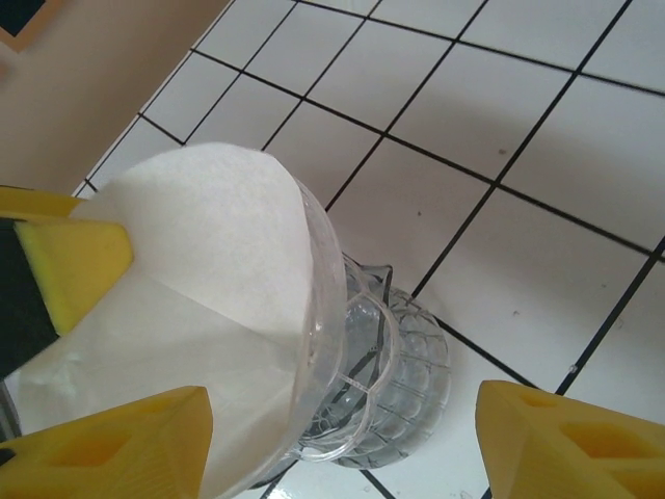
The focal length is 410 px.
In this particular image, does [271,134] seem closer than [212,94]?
Yes

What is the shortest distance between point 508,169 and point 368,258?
4.49 inches

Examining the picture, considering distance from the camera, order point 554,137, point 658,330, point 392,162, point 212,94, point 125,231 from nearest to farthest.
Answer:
point 125,231
point 658,330
point 554,137
point 392,162
point 212,94

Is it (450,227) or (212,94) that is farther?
(212,94)

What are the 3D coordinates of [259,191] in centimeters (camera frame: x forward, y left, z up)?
(12.7, 2.2, 1.9)

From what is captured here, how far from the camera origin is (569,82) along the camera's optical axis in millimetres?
287

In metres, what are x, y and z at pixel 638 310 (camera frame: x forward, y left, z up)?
(0.222, -0.167, -0.031)

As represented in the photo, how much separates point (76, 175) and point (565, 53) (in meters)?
0.536

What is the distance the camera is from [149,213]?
5.50 inches

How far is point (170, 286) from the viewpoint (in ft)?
0.488

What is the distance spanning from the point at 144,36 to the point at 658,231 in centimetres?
56.3

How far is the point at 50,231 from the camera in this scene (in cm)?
11.3

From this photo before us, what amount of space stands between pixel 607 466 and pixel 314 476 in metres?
0.234

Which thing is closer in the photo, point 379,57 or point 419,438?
point 419,438

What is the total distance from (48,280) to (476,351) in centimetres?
22.0

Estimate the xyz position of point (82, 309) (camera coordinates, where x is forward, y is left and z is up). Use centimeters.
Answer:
(12.3, 7.5, -1.7)

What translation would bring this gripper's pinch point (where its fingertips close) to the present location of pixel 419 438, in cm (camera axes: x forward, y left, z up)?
(14.2, -4.8, -7.2)

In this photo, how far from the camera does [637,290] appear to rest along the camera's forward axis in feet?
0.740

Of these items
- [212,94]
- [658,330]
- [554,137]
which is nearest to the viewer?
[658,330]

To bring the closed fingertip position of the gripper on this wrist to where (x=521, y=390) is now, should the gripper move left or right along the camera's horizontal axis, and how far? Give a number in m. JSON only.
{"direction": "right", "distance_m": 0.036}

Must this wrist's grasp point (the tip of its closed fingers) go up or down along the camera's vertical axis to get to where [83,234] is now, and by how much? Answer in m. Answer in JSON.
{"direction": "up", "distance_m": 0.040}

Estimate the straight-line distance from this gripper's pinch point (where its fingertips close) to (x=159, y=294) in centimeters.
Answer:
8.7

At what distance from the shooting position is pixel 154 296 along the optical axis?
147 millimetres

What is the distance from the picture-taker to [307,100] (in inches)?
15.04

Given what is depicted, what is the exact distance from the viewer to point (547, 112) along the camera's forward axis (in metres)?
0.284

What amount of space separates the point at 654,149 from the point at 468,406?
193mm

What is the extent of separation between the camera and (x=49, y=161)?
49.2cm
